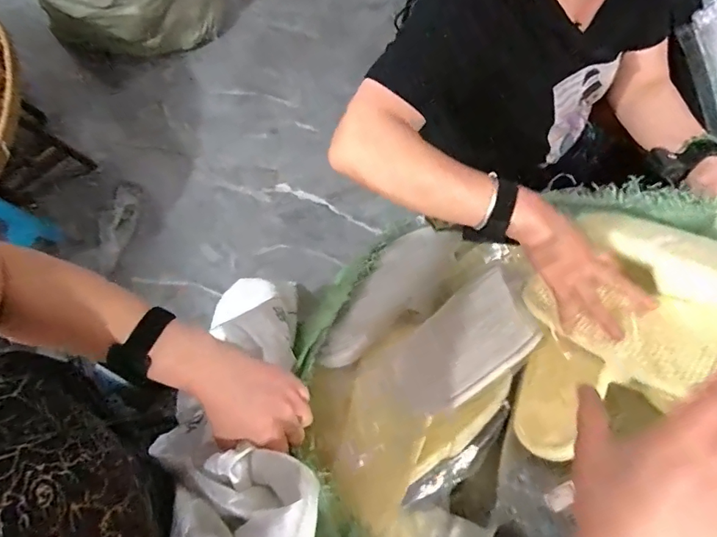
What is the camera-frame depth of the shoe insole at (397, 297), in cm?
63.4
